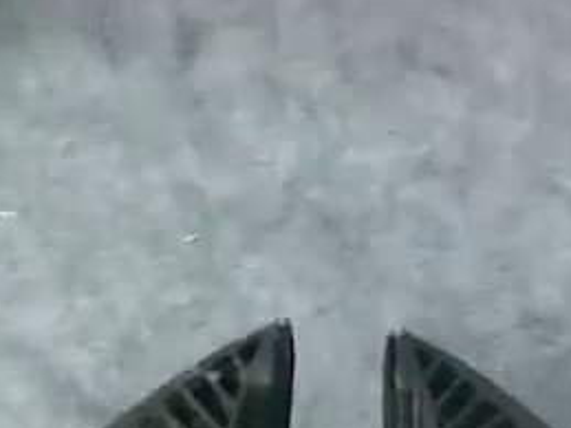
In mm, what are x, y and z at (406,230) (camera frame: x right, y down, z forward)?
(22, 3, 179)

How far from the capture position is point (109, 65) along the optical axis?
0.201 m

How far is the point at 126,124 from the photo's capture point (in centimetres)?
19.5

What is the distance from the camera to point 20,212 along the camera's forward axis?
0.626 feet

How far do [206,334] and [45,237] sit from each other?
0.118 feet

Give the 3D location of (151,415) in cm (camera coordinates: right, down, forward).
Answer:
(-1.5, 2.3, 11.4)

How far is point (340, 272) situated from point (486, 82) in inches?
1.92

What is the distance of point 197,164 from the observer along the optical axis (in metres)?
0.190

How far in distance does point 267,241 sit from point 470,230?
3.7 centimetres

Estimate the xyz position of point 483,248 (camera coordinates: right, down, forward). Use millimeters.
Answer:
(36, 6, 177)

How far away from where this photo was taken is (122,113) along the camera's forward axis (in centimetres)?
19.6

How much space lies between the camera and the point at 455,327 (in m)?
0.171

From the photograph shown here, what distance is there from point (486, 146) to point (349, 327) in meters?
0.044

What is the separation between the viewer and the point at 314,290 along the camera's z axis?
177 millimetres

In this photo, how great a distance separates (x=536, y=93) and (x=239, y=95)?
58 mm

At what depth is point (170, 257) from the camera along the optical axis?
183 mm

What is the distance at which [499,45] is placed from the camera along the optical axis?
195 millimetres

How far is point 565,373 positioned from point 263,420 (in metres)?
0.069
